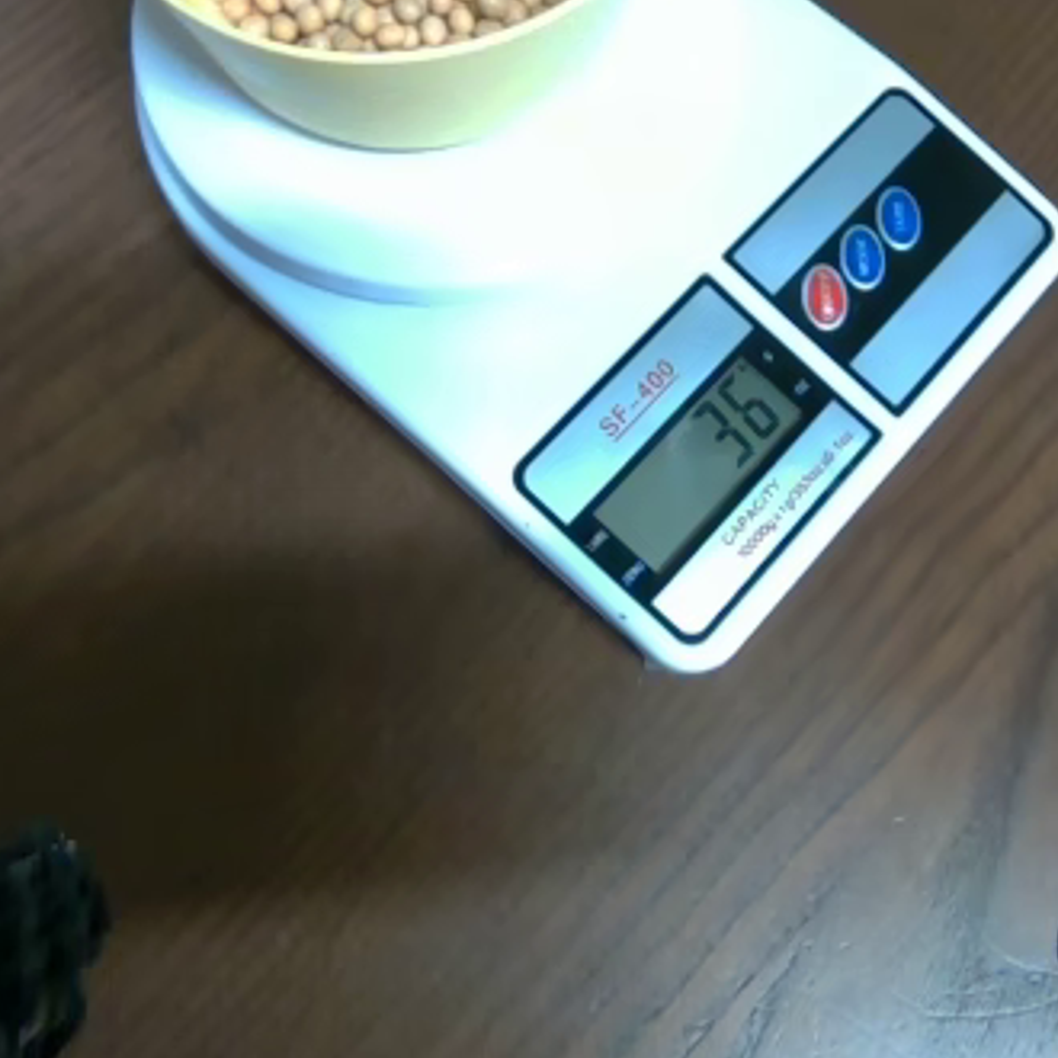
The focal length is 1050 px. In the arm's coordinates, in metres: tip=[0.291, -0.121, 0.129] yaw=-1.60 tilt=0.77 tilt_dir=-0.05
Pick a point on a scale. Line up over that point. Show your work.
Scale: pixel (665, 299)
Going straight down, the gripper lands at: (570, 871)
Offset right in the image: about 0.019 m
Offset up in the image: about 0.125 m
Image right, in the arm's axes = (cos(yaw), sin(yaw)) = (cos(-1.60), sin(-1.60)) = (-0.029, -1.000)
Image up, in the arm's axes = (-sin(yaw), cos(yaw)) = (1.000, -0.029)
Move = offset right * image right + offset up * image up = 0.019 * (-0.029, -1.000) + 0.125 * (1.000, -0.029) = (0.124, -0.023) m
Target = tip + move = (0.291, -0.121) + (0.124, -0.023) = (0.415, -0.144) m
Length of the move = sqrt(0.124^2 + (-0.023)^2) = 0.126 m
Lined up already (within 0.02 m)? 0.126 >= 0.02, so no
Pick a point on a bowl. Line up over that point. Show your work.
Bowl: pixel (408, 100)
Going straight down, the gripper lands at: (570, 871)
Offset right in the image: about -0.036 m
Offset up in the image: about 0.148 m
Image right, in the arm's axes = (cos(yaw), sin(yaw)) = (cos(-1.60), sin(-1.60)) = (-0.029, -1.000)
Image up, in the arm's axes = (-sin(yaw), cos(yaw)) = (1.000, -0.029)
Move = offset right * image right + offset up * image up = -0.036 * (-0.029, -1.000) + 0.148 * (1.000, -0.029) = (0.149, 0.032) m
Target = tip + move = (0.291, -0.121) + (0.149, 0.032) = (0.440, -0.089) m
Length of the move = sqrt(0.149^2 + 0.032^2) = 0.152 m
Lined up already (within 0.02 m)? 0.152 >= 0.02, so no
